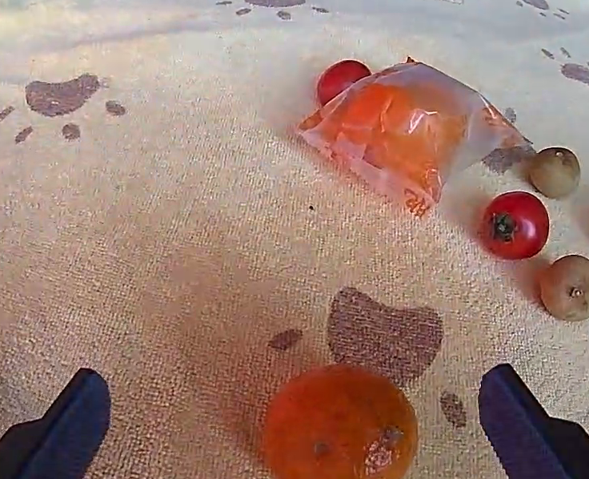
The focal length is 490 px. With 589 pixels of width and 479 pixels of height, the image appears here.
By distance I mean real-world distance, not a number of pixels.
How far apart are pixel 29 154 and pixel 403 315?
17.7cm

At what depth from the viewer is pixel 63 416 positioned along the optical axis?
86mm

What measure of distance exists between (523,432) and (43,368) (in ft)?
0.45

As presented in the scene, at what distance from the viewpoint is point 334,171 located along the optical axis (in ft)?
0.72

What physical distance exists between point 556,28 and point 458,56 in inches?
6.70

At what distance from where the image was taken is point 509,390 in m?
0.10

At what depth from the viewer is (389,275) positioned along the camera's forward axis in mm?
185

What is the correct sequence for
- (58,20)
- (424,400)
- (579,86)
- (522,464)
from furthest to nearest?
(579,86)
(58,20)
(424,400)
(522,464)

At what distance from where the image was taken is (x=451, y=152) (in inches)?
7.44

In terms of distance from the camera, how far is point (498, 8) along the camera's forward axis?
1.273 feet

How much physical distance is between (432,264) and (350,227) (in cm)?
3.7

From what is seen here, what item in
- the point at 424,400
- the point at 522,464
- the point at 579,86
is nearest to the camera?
the point at 522,464

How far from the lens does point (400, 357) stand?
163 millimetres

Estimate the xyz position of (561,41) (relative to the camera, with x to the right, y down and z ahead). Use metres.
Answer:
(0.229, -0.169, 0.354)

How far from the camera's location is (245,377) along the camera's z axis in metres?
0.15

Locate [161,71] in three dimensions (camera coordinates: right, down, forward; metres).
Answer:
(-0.072, -0.091, 0.250)

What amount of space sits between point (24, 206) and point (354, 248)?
5.37 inches

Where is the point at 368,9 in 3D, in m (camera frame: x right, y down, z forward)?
(0.053, -0.164, 0.323)

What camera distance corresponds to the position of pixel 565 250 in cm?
20.7

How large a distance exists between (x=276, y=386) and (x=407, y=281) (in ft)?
0.22

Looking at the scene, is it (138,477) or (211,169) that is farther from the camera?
(211,169)

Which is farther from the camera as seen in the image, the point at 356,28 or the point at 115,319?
the point at 356,28

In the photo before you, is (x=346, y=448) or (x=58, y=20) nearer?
(x=346, y=448)
